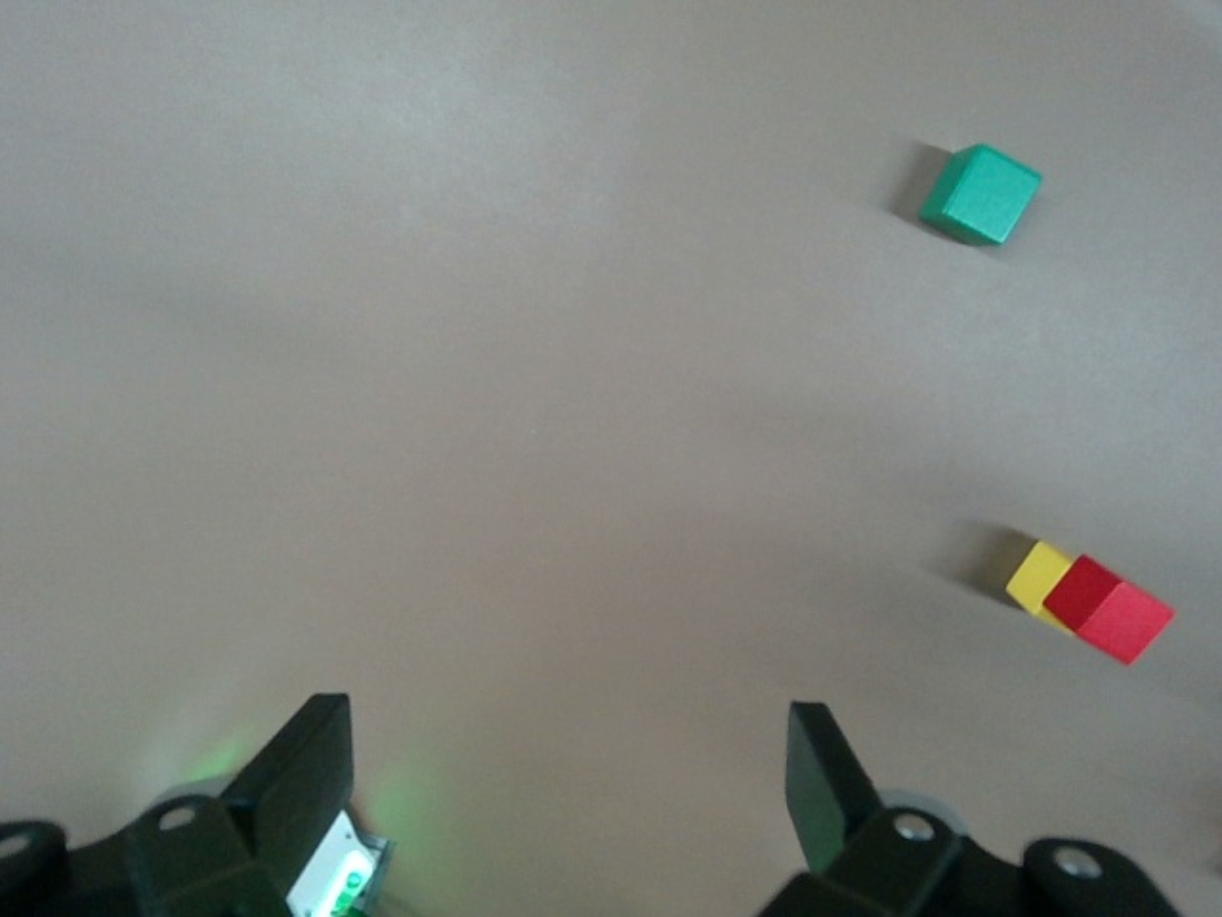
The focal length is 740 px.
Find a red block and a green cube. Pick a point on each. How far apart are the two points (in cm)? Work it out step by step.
Red block: pixel (1108, 612), depth ≈ 50.8 cm
Green cube: pixel (982, 193), depth ≈ 49.0 cm
Gap across the image ≈ 29.9 cm
Depth gap = 50.8 - 49.0 = 1.8 cm
Straight-line distance = sqrt(gap across the image^2 + depth gap^2) = sqrt(29.9^2 + 1.8^2) = 30.0 cm
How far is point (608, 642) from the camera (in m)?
0.643
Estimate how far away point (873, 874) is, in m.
0.096
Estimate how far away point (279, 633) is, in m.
0.662
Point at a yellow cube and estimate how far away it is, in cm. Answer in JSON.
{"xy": [1039, 577], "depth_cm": 58.3}
